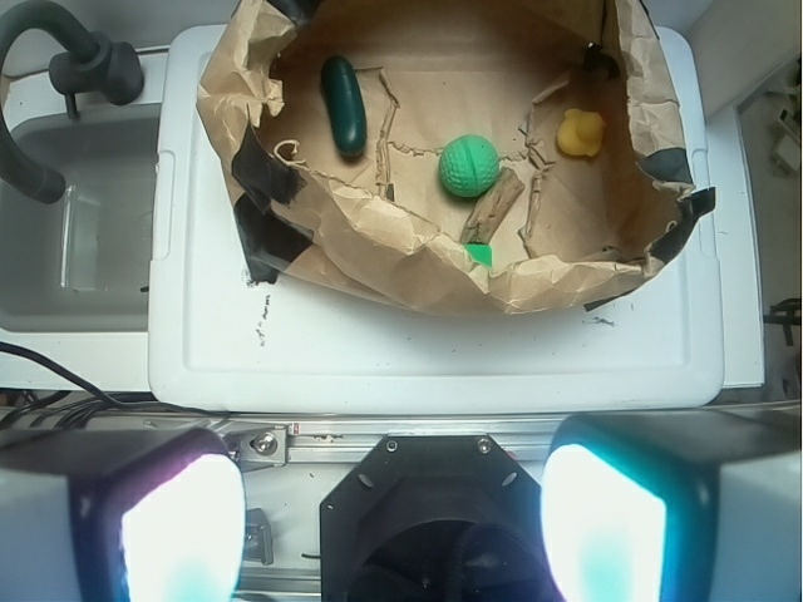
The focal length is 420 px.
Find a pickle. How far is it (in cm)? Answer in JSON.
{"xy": [344, 105], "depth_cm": 27.9}
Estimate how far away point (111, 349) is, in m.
0.301
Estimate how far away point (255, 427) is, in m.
0.284
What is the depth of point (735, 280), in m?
0.284
